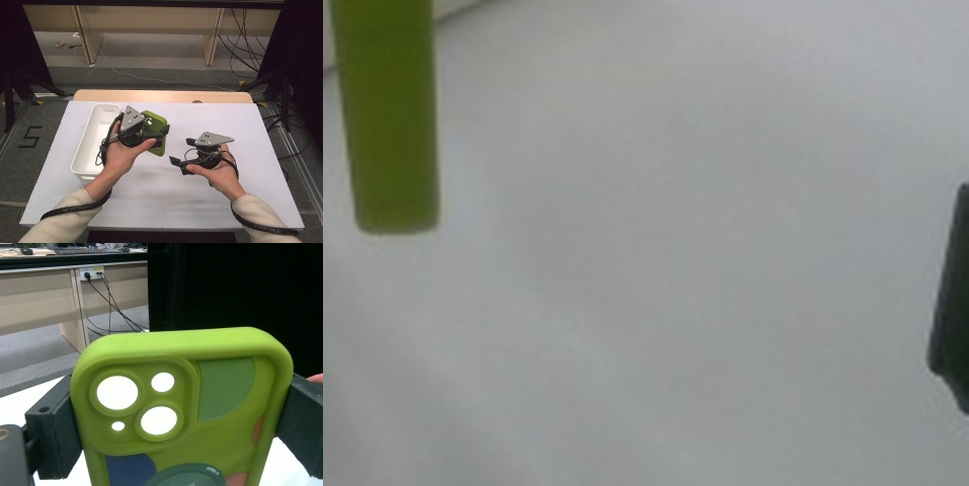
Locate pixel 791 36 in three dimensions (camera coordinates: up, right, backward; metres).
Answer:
(0.078, 0.053, -0.330)

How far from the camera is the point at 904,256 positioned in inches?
10.15

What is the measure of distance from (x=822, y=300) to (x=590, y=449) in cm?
7.8

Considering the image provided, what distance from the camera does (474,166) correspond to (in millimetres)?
274

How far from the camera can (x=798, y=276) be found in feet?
0.82

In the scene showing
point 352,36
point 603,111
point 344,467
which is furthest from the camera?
point 603,111

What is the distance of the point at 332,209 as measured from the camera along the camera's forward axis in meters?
0.26

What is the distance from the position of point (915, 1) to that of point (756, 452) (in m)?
0.21

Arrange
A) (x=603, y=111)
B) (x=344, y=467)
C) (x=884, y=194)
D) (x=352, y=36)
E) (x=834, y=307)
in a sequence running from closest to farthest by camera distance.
1. (x=352, y=36)
2. (x=344, y=467)
3. (x=834, y=307)
4. (x=884, y=194)
5. (x=603, y=111)

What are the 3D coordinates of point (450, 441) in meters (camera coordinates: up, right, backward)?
(-0.049, -0.048, -0.209)

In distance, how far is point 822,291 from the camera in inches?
9.74

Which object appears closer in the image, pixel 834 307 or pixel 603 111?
pixel 834 307

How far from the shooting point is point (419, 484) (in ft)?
0.66

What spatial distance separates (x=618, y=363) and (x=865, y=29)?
17.9 centimetres

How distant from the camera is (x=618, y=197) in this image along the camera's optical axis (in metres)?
0.27

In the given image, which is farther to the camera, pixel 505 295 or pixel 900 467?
pixel 505 295

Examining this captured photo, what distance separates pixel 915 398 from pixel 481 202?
0.433ft

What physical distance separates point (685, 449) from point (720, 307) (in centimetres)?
4.4

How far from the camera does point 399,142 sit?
0.13 metres

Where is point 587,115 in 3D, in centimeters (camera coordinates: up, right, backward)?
(4.4, -2.1, -29.4)

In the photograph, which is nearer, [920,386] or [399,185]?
[399,185]

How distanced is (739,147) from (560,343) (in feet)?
0.32

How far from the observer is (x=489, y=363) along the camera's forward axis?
8.87 inches
